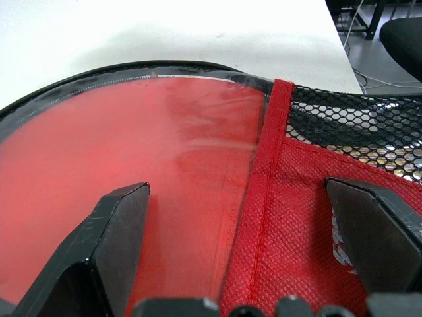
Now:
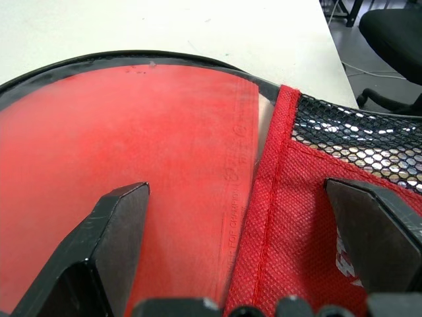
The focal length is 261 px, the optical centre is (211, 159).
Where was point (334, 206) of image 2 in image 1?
on the gripper
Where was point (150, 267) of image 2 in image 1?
moved
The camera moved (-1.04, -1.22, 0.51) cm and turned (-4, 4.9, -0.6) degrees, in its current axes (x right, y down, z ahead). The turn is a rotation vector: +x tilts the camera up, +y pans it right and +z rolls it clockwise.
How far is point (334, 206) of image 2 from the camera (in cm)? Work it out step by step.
Same point in image 1: it moves with the camera, so can't triangulate
Depth by eye ≈ 9.7 cm
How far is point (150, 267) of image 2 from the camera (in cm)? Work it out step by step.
Same point in image 1: it moved, so can't triangulate
Depth by eye ≈ 9.1 cm
